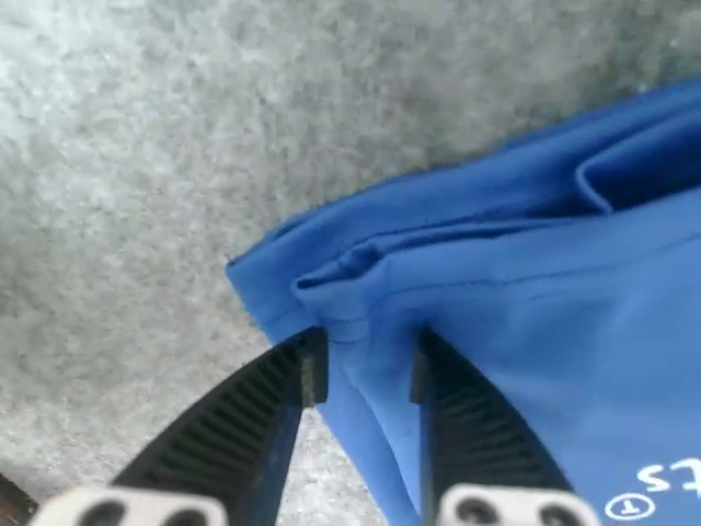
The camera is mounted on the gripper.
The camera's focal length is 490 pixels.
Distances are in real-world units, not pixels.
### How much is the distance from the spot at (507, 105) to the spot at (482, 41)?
15 millimeters.

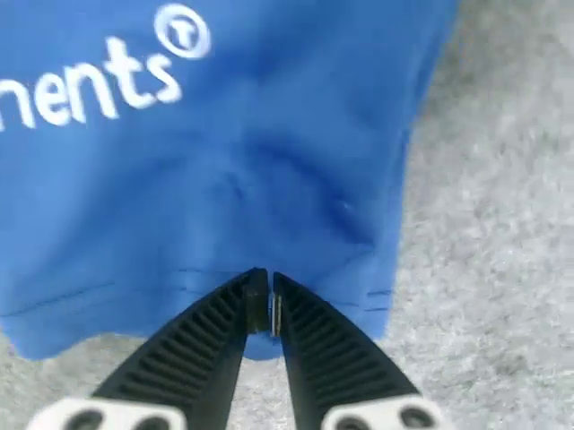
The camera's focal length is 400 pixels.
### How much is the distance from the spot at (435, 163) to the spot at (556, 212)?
50 millimeters.

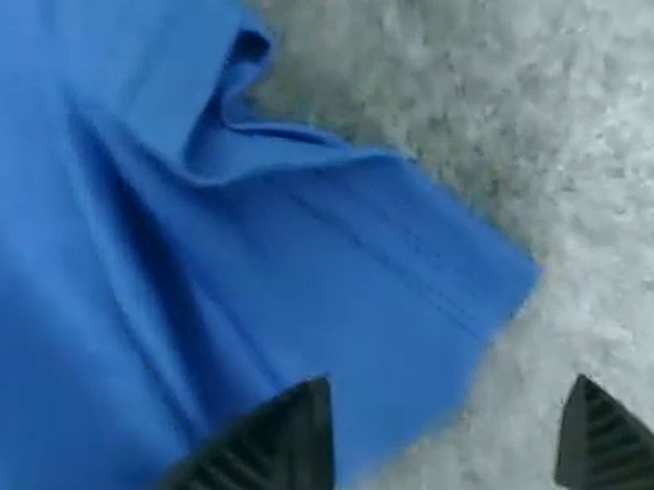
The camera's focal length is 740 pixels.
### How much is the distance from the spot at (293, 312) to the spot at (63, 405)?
42 millimeters.

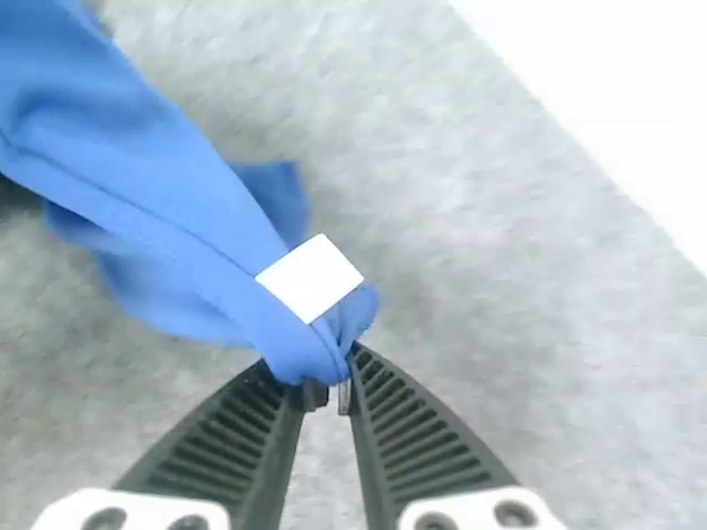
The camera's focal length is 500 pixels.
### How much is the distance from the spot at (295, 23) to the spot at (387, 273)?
173 millimeters.

